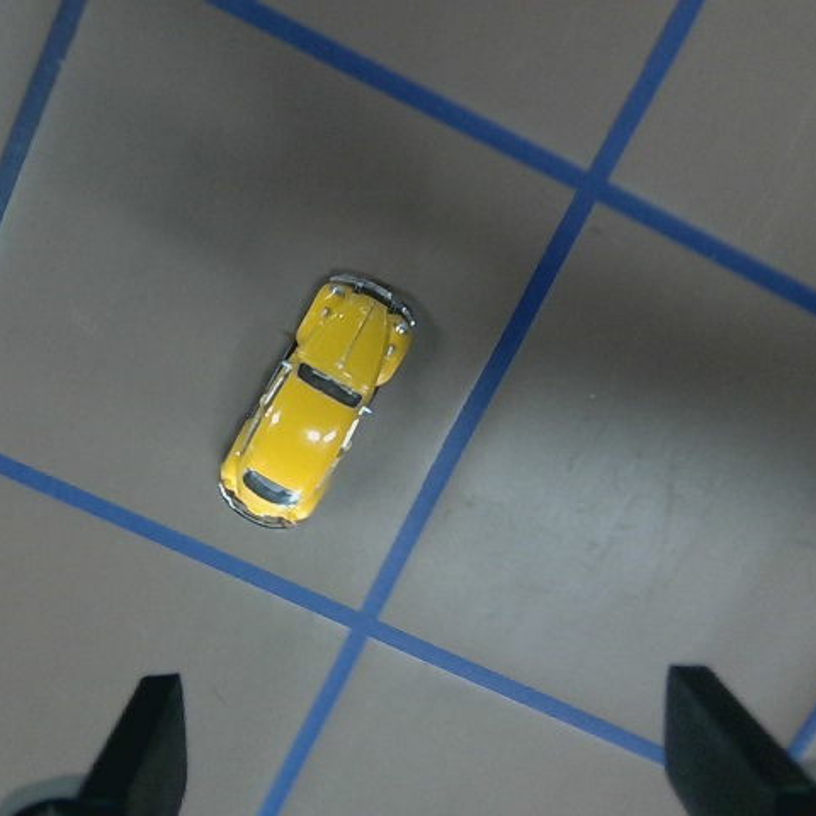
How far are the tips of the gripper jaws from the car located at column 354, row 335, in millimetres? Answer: 204 mm from the fingertips.
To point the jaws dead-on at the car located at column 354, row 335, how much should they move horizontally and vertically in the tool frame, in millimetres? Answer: It's 13 mm to the left and 71 mm up.
